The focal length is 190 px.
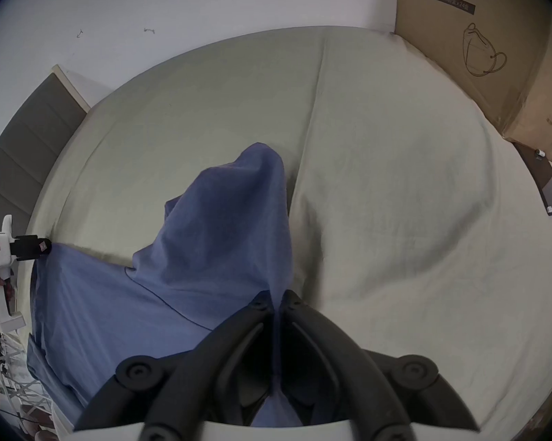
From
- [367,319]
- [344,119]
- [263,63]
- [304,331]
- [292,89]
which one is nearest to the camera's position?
[304,331]

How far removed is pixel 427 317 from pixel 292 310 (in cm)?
12.6

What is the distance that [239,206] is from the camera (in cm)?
16.7

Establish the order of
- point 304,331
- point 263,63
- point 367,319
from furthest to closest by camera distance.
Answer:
point 263,63 → point 367,319 → point 304,331

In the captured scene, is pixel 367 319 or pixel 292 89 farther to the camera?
pixel 292 89

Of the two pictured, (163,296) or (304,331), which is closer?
(304,331)

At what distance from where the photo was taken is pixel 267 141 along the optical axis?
0.209 metres

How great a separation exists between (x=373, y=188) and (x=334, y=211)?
46 millimetres

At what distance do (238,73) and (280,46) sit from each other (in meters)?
0.169

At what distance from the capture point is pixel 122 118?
34.1cm

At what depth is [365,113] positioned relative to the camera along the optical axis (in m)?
0.208

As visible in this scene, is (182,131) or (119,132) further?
(119,132)

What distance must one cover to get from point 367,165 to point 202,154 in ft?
0.620

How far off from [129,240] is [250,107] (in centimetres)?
23.7

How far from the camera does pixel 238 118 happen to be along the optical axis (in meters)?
0.237

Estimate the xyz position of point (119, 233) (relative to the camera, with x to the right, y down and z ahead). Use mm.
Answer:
(-198, 19, 195)

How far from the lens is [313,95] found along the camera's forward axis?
9.26 inches

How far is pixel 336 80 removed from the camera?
0.811 feet

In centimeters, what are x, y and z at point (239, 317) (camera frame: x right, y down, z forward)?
(-1.6, 4.4, 8.1)

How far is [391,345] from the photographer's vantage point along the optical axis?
4.46 inches

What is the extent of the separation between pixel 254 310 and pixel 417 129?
26.9 centimetres

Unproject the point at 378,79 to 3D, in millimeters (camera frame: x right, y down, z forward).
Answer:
(175, -237, 241)

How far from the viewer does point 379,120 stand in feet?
0.658
